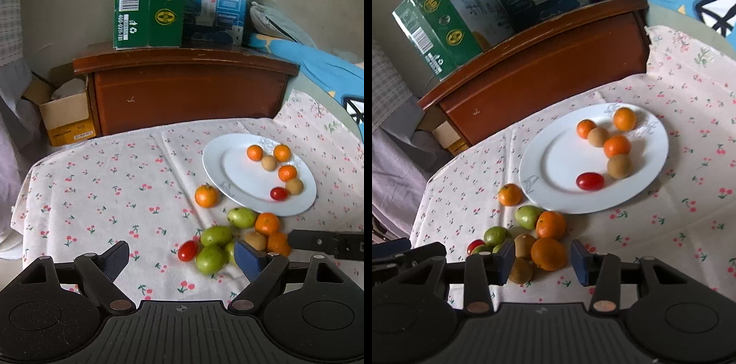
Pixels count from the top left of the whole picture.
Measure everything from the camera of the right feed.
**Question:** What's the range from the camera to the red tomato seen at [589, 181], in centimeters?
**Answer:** 22.7

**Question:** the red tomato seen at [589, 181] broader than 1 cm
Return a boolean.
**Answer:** true

